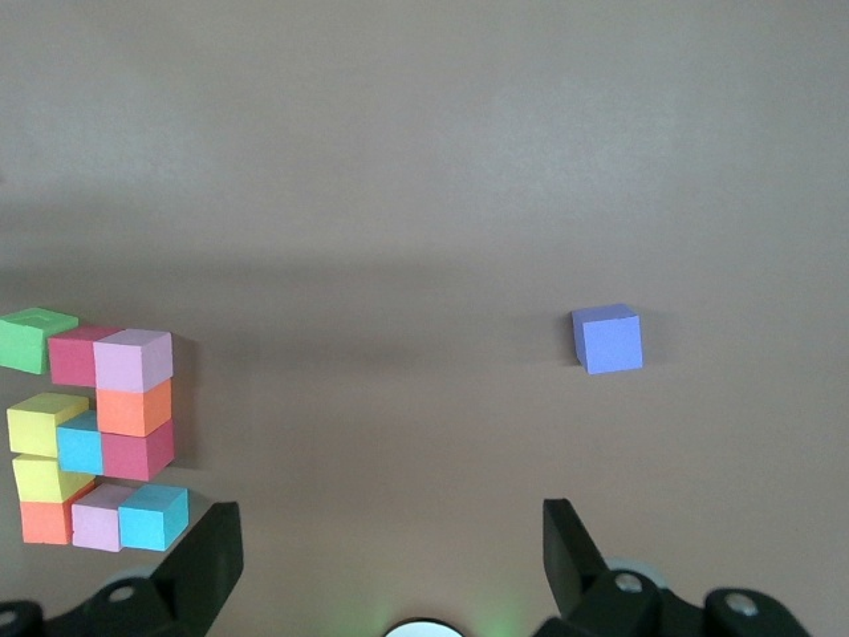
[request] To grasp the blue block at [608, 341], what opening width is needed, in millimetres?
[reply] 66 millimetres
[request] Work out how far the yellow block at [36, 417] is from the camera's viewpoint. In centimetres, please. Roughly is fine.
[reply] 63 centimetres
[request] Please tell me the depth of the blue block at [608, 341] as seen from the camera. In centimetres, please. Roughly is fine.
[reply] 55 centimetres
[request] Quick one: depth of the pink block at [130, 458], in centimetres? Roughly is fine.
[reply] 64 centimetres
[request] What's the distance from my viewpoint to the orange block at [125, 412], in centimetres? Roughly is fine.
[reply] 62 centimetres
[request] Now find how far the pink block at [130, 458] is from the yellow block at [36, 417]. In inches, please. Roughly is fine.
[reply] 5 inches
